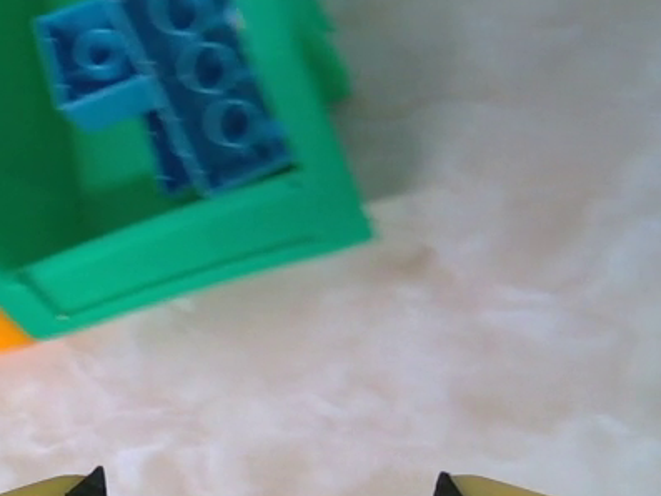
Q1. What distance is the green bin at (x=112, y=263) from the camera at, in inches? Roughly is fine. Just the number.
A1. 7

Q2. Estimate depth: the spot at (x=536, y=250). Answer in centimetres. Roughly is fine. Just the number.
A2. 20

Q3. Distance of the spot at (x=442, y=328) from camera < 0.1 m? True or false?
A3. false

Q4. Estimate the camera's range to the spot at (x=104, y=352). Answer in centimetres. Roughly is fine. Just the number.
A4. 24

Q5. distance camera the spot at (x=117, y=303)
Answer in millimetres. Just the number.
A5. 196

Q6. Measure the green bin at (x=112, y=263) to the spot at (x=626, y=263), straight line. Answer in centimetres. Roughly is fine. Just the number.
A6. 15

